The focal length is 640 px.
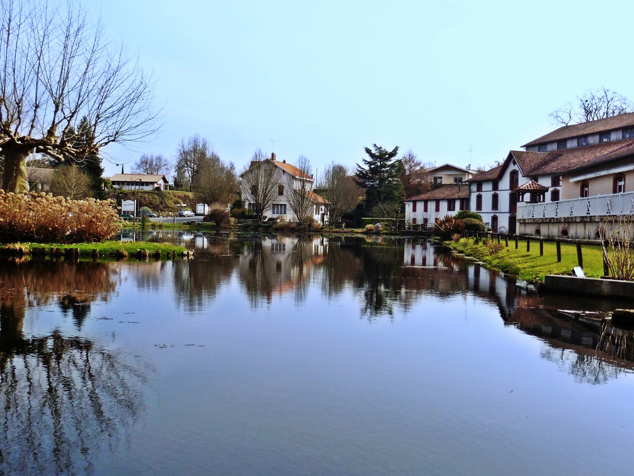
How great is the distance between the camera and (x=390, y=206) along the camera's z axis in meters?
80.1

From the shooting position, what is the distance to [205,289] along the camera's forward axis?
1371cm

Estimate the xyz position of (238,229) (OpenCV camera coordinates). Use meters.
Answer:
(-8.40, -0.87, 67.52)

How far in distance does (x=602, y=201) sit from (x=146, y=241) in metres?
22.7

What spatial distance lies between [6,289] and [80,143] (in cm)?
1496

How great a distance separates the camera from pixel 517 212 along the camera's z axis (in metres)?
47.1

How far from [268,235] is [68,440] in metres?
52.7

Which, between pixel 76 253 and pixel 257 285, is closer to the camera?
pixel 257 285

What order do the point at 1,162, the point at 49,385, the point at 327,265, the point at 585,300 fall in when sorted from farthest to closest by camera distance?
the point at 1,162 → the point at 327,265 → the point at 585,300 → the point at 49,385

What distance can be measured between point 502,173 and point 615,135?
37.0ft

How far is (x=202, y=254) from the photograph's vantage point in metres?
25.1

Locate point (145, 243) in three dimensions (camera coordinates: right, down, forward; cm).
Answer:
(-629, 21, 2317)

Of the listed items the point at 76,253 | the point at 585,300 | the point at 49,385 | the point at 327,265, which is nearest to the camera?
the point at 49,385

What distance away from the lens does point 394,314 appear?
453 inches

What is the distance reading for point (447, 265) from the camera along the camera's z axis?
24.3 metres

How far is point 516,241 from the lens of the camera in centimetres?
2922

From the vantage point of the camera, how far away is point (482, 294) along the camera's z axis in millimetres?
15151

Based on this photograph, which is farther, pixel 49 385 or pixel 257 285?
pixel 257 285

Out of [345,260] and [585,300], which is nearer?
[585,300]

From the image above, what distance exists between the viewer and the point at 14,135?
22.6 m

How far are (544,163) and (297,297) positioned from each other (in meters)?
50.9

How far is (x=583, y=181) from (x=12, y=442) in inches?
1557

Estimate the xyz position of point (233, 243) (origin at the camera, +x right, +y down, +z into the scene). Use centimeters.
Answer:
(-498, 34, 3783)
